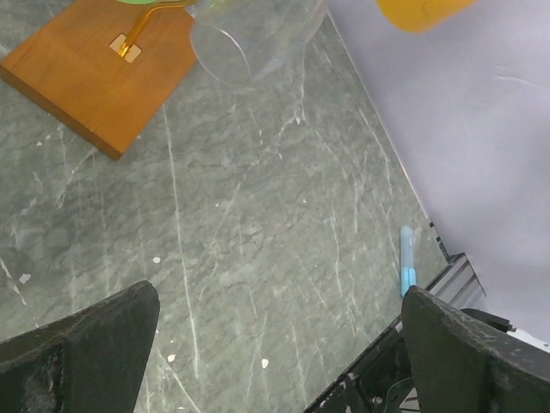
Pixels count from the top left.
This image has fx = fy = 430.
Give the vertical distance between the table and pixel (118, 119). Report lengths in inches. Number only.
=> 0.8
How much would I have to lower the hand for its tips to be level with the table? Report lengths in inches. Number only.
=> 10.8
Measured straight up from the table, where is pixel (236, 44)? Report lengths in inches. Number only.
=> 7.8
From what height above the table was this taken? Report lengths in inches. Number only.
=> 15.5
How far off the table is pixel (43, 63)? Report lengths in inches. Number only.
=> 0.8
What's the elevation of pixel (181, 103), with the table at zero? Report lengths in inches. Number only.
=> 0.0
